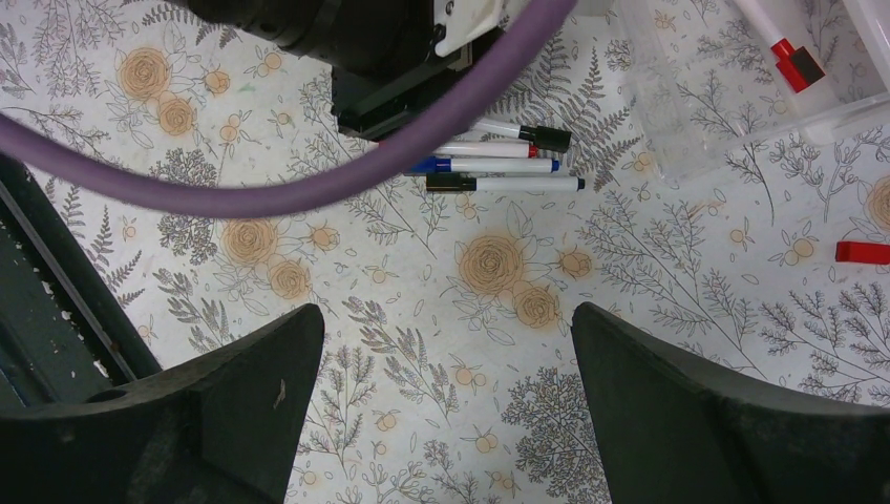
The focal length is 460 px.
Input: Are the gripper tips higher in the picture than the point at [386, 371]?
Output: Yes.
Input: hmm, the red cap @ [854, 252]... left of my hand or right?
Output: Right.
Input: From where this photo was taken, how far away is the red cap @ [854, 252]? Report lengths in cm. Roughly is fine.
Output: 28 cm.
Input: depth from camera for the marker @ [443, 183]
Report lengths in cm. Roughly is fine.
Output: 30 cm.
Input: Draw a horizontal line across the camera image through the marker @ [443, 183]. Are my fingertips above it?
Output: No.
